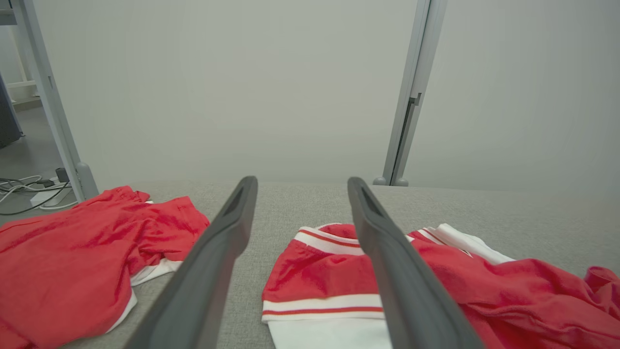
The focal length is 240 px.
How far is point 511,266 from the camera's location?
0.222 meters

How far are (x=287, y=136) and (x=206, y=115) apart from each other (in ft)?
0.773

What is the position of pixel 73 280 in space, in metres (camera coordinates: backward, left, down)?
(-0.197, 0.209, 0.097)

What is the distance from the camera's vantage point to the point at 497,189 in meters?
0.759

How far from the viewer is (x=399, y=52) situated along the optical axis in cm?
59.2

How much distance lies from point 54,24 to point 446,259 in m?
0.961

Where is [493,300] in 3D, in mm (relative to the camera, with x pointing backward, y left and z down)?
(-181, -145, 103)

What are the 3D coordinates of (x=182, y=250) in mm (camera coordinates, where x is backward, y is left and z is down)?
(-244, 133, 84)

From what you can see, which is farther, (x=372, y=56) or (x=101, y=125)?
(x=101, y=125)

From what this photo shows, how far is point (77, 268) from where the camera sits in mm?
204

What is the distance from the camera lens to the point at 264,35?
0.576 metres

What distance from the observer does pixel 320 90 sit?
0.633m

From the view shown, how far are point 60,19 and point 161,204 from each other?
0.650 metres

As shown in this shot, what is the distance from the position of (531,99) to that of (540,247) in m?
0.552

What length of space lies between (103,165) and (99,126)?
5.10 inches

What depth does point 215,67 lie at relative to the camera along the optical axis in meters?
0.607

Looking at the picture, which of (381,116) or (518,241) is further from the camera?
(381,116)

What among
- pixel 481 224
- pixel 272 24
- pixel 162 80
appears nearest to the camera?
pixel 481 224

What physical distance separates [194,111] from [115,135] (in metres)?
0.268

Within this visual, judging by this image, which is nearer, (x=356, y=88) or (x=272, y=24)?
(x=272, y=24)

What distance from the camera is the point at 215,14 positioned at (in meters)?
0.555

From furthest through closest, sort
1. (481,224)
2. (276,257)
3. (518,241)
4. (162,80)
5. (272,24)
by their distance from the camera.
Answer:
(162,80) → (272,24) → (481,224) → (518,241) → (276,257)

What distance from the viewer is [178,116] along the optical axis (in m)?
0.662
